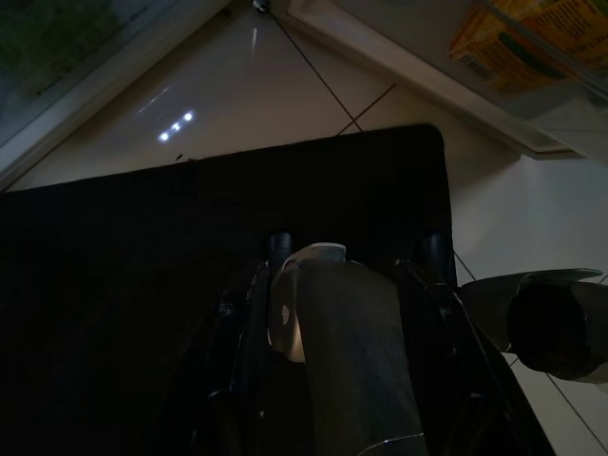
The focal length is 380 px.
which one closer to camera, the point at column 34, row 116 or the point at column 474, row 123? the point at column 34, row 116
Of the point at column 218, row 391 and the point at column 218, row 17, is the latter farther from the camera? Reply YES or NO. YES
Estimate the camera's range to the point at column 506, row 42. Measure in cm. about 27.8 centimeters
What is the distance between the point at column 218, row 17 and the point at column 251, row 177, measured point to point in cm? about 24.5 centimeters
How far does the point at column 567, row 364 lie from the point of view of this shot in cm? about 33.5 centimeters
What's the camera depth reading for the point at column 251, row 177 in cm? about 61.8 centimeters
